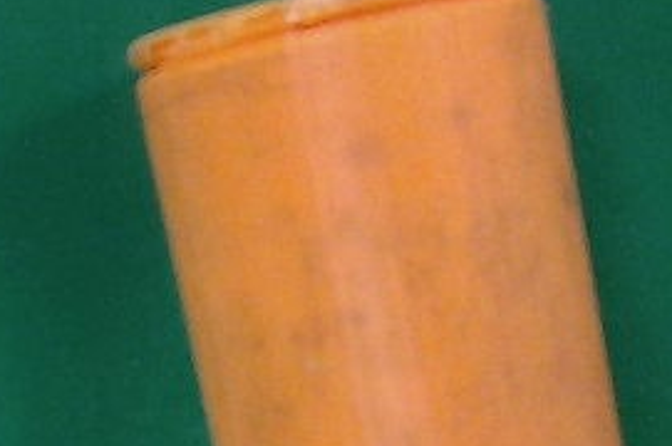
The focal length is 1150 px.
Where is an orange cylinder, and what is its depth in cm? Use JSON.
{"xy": [360, 157], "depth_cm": 11.3}
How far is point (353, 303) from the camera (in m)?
0.12
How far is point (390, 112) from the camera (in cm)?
11.2
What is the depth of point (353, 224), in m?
0.11
